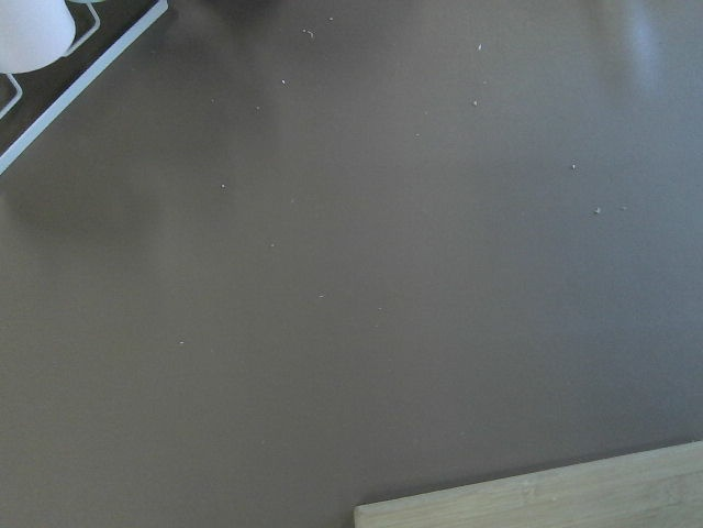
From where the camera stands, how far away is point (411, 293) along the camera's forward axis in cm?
43.5

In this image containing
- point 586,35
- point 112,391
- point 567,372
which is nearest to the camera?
point 112,391

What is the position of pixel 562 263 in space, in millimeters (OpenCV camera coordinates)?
(192, -3, 465)

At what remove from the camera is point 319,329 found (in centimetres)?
41.6

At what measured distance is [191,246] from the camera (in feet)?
1.341

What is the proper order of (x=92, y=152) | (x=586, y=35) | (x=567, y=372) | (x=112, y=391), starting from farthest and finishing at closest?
1. (x=586, y=35)
2. (x=567, y=372)
3. (x=92, y=152)
4. (x=112, y=391)

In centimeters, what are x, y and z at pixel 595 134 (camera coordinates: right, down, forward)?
(23.6, -12.8, 49.3)

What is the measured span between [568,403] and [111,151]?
0.438m

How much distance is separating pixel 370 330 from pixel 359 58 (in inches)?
9.61

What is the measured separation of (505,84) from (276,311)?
30.4cm

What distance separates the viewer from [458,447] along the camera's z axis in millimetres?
421

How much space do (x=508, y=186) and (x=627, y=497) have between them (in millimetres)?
283

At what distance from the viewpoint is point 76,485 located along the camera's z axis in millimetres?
366

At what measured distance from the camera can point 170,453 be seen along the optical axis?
0.381m

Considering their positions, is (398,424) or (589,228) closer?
(398,424)

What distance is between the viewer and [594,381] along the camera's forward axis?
0.452m

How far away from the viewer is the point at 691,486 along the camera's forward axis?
1.429 feet

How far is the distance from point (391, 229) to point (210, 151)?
16.5 cm

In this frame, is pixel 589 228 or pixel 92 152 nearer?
pixel 92 152

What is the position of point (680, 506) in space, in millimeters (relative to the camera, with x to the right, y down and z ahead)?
(279, 203, 430)

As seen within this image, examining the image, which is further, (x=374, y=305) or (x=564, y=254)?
(x=564, y=254)

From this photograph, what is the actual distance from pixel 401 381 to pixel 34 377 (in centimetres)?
27.8

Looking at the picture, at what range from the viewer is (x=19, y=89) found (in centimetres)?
40.0
